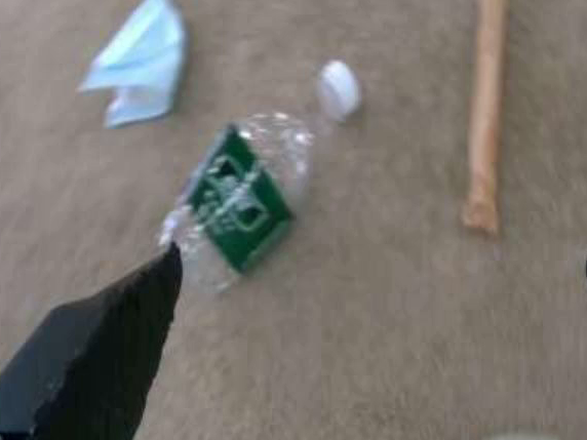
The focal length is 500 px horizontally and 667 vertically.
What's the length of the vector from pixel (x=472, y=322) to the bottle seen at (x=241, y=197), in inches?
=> Around 6.8 in.
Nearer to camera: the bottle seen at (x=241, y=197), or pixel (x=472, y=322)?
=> Pixel (x=472, y=322) is in front.
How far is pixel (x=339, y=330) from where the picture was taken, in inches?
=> Around 13.7 in.
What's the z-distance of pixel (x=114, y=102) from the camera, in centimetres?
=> Depth: 52.6 cm.
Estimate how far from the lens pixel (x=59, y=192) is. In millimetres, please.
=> 518 mm.
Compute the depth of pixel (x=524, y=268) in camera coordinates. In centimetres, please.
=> The camera is 31.0 cm from pixel (x=524, y=268).
